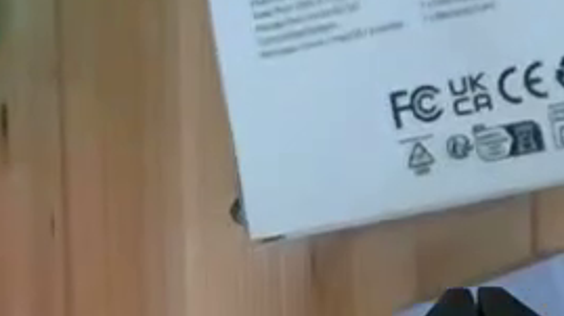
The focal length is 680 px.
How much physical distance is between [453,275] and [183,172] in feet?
0.24

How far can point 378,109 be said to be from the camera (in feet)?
0.42

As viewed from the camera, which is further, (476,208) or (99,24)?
(99,24)

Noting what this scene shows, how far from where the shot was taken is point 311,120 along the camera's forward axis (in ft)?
0.43

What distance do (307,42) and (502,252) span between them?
69 mm

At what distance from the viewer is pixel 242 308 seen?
0.18 m

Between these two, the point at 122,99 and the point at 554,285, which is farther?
the point at 122,99

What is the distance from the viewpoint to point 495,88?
12.3 centimetres

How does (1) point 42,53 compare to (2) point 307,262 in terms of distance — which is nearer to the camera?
(2) point 307,262

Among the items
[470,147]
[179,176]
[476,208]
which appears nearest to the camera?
[470,147]

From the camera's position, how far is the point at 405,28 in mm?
128

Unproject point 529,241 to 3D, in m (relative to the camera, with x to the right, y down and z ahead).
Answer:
(0.059, 0.020, 0.155)

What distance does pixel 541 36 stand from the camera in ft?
0.40

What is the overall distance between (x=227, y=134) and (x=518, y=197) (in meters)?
0.07

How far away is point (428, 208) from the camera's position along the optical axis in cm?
12.6

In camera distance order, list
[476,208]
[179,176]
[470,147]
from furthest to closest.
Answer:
[179,176], [476,208], [470,147]

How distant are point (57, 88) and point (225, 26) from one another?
0.241ft

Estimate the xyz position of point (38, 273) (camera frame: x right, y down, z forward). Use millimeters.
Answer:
(-63, 31, 193)

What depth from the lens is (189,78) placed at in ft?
0.60

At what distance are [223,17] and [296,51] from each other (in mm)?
16

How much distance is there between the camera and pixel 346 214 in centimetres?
12.9

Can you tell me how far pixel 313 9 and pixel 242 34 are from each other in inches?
0.58

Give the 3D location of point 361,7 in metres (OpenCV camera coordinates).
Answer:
(0.015, -0.029, 0.131)
